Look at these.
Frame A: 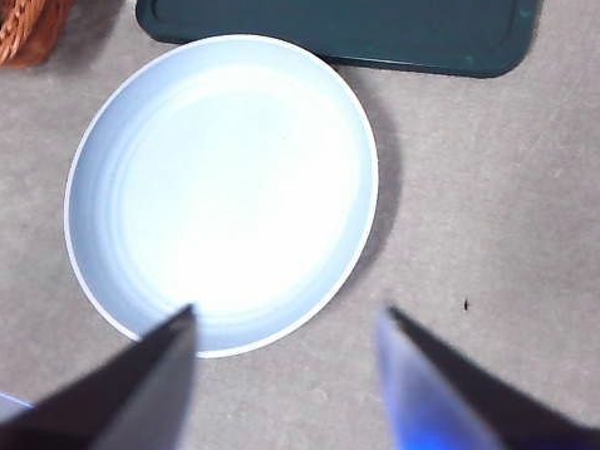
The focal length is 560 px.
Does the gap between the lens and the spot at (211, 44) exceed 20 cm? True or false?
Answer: True.
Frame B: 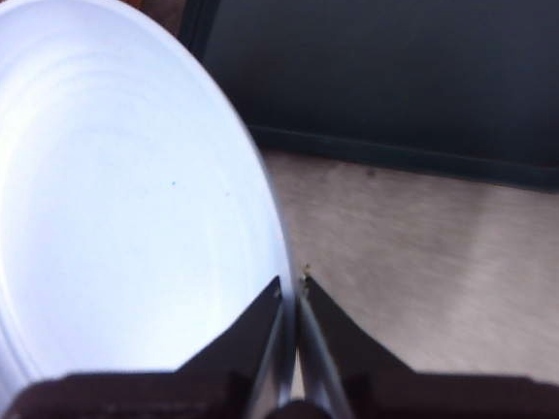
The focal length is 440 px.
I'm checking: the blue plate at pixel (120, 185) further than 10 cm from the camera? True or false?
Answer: True.
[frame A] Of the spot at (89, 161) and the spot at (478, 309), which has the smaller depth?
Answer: spot at (478, 309)
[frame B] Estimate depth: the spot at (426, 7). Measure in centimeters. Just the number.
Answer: 24.5
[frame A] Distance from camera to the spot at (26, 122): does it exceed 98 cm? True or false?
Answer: False.
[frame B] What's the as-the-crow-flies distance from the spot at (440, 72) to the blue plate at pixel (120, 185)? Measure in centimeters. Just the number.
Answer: 17.7
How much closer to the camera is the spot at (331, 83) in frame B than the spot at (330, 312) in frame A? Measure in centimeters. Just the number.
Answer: 6.2
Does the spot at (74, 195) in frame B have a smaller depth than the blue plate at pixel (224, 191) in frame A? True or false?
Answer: True.
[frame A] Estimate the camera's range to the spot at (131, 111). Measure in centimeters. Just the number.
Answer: 38.9
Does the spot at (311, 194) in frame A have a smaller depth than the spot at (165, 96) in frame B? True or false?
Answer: False.
